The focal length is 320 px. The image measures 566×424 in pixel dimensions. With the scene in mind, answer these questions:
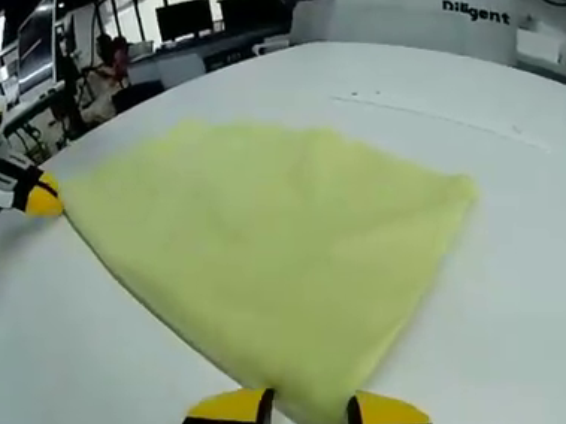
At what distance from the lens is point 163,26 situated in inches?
89.72

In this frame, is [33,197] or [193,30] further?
[193,30]

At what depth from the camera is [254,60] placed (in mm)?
826

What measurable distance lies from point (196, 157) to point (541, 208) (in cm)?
32.0

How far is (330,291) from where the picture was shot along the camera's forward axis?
0.155 metres

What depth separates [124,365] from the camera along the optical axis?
14.0 cm

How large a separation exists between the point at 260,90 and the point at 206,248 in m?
0.396

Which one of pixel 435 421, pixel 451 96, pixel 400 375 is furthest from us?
pixel 451 96

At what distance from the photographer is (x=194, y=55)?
6.390ft

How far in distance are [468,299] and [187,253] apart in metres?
0.173

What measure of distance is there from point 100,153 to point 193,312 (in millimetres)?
386

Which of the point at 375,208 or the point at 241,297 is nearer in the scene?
the point at 241,297

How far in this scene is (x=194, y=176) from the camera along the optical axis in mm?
279

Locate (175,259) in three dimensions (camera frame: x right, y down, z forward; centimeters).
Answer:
(-7.1, 3.0, 19.7)

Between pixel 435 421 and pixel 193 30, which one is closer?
pixel 435 421

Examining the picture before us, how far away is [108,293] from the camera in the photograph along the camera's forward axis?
18.4cm

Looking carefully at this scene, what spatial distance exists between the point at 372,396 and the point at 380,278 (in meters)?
0.072

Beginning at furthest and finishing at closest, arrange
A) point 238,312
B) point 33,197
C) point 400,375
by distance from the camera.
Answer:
point 33,197, point 238,312, point 400,375

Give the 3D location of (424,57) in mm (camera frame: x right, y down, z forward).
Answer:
(356, -413, 689)

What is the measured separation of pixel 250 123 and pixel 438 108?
24.4 centimetres

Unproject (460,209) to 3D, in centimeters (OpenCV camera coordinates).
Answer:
(11.9, -0.4, 18.9)

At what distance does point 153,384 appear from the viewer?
0.425 ft

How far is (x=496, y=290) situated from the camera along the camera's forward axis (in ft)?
0.464
